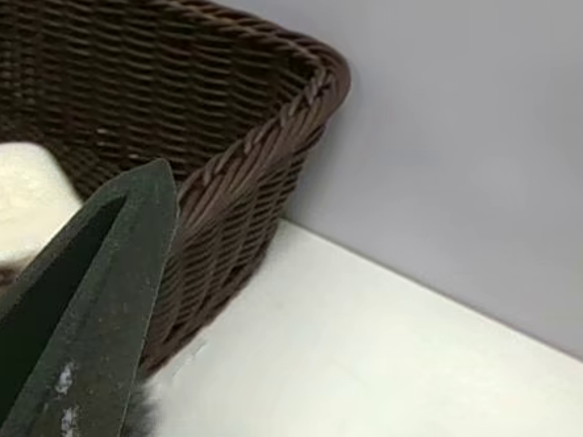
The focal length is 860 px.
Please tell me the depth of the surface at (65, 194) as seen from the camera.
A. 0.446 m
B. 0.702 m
A. 0.446 m
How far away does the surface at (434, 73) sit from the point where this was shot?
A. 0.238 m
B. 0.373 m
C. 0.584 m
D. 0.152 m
B. 0.373 m
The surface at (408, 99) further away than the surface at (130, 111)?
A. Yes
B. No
B. No
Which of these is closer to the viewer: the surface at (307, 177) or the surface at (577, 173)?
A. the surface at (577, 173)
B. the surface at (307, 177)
A. the surface at (577, 173)
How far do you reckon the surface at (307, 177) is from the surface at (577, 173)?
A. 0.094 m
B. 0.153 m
B. 0.153 m
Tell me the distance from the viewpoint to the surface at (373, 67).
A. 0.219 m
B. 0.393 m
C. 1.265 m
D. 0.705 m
B. 0.393 m
